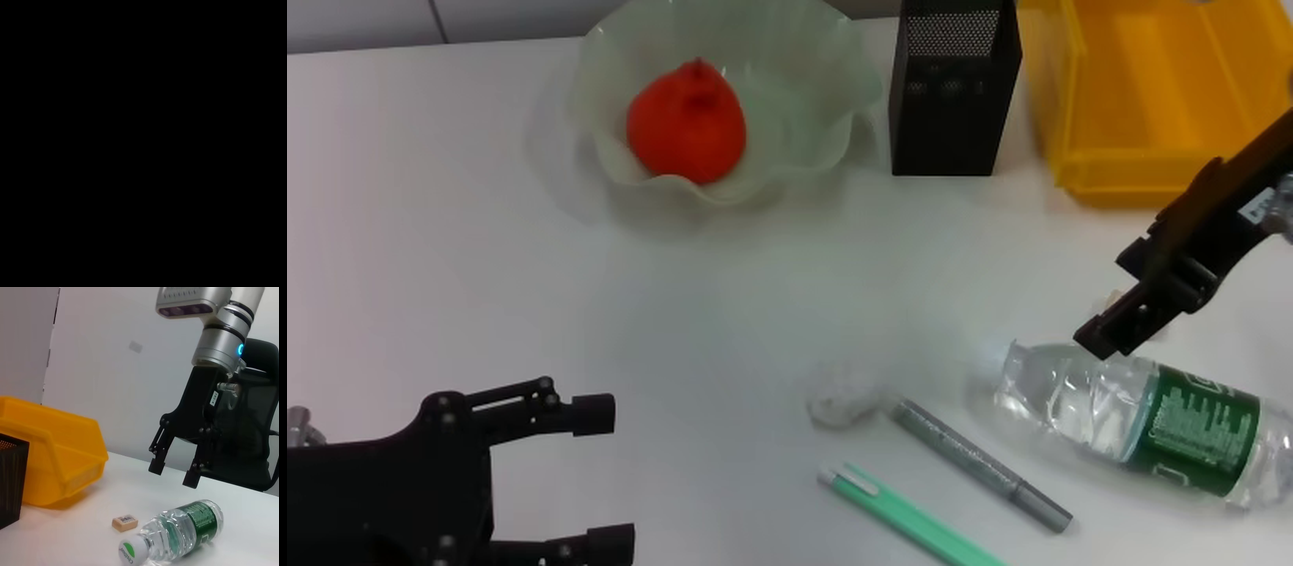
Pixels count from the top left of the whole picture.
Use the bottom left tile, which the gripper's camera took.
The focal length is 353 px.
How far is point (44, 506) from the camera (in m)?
0.53
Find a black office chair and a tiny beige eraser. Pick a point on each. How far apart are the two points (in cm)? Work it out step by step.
Black office chair: pixel (250, 433), depth ≈ 221.8 cm
Tiny beige eraser: pixel (125, 522), depth ≈ 50.3 cm
Offset across the image ≈ 51.8 cm
Depth offset = 221.8 - 50.3 = 171.5 cm
Distance = √(offset across the image² + depth offset²) = √(51.8² + 171.5²) = 179.2 cm
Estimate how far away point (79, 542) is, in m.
0.46
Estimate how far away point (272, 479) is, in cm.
197.5
